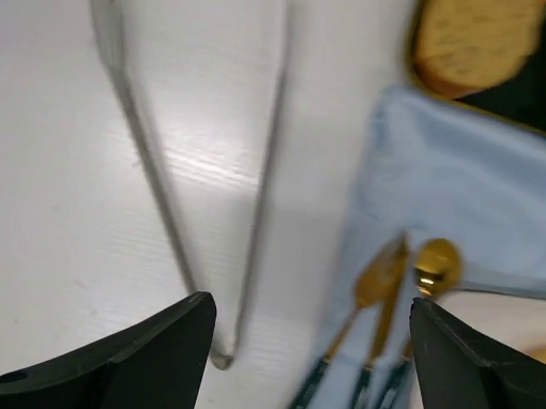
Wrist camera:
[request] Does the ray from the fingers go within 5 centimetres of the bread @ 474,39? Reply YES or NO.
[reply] NO
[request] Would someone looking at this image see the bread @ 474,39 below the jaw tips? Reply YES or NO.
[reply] NO
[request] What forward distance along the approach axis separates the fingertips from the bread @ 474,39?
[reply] 19.7 centimetres
